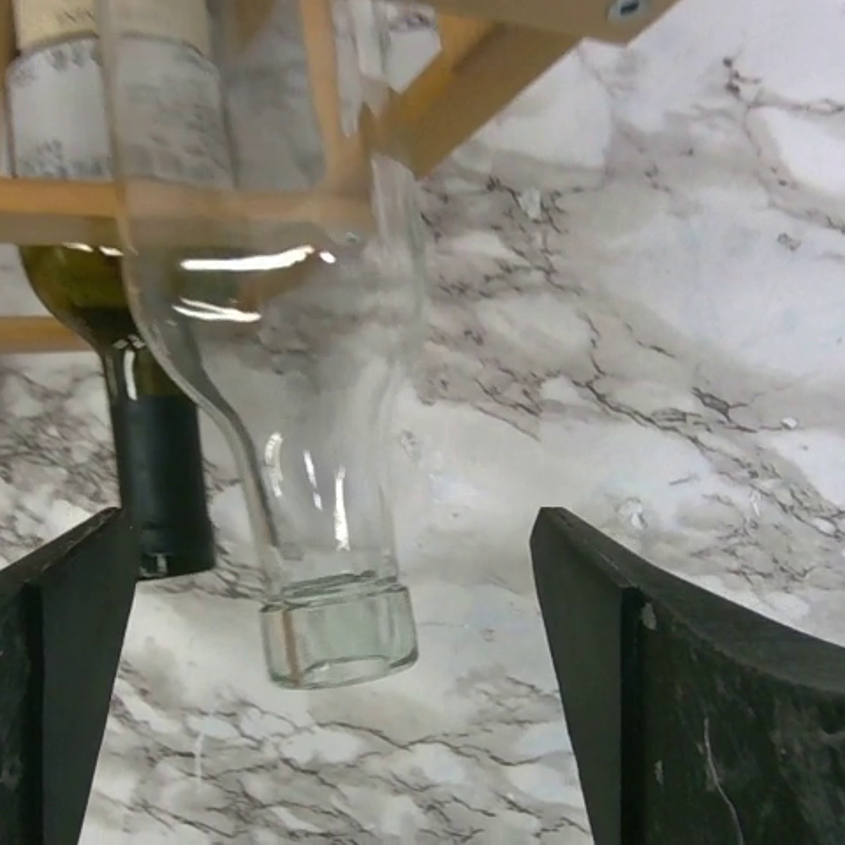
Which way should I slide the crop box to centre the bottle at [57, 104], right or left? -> Left
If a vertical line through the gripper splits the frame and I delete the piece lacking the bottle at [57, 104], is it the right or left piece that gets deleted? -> Right
